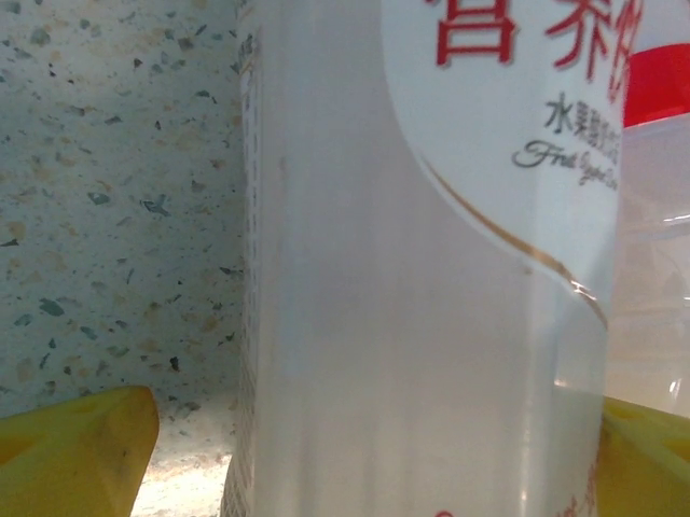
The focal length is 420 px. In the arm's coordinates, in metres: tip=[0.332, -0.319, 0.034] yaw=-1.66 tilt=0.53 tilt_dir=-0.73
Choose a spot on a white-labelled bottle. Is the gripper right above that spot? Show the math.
White-labelled bottle: pixel (431, 324)
Where the gripper would land: (350, 411)
Gap right in the picture ~ -0.003 m
Gap up in the picture ~ 0.029 m
Picture right, in the arm's axes = (cos(yaw), sin(yaw)) = (cos(-1.66), sin(-1.66)) = (-0.089, -0.996)
Picture up, in the arm's axes = (-sin(yaw), cos(yaw)) = (0.996, -0.089)
Move = gap right * picture right + gap up * picture up = -0.003 * (-0.089, -0.996) + 0.029 * (0.996, -0.089) = (0.029, 0.000) m
Target = tip + move = (0.332, -0.319) + (0.029, 0.000) = (0.361, -0.319) m
Distance to move = sqrt(0.029**2 + 0.000**2) = 0.029 m
Lined up (within 0.02 m)? 0.029 >= 0.02, so no
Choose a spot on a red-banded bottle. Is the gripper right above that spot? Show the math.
Red-banded bottle: pixel (652, 86)
Where the gripper would land: (350, 411)
Gap right in the picture ~ 0.053 m
Gap up in the picture ~ 0.068 m
Picture right, in the arm's axes = (cos(yaw), sin(yaw)) = (cos(-1.66), sin(-1.66)) = (-0.089, -0.996)
Picture up, in the arm's axes = (-sin(yaw), cos(yaw)) = (0.996, -0.089)
Move = gap right * picture right + gap up * picture up = 0.053 * (-0.089, -0.996) + 0.068 * (0.996, -0.089) = (0.063, -0.059) m
Target = tip + move = (0.332, -0.319) + (0.063, -0.059) = (0.395, -0.378) m
Distance to move = sqrt(0.063**2 + (-0.059)**2) = 0.086 m
Lined up (within 0.02 m)? 0.086 >= 0.02, so no
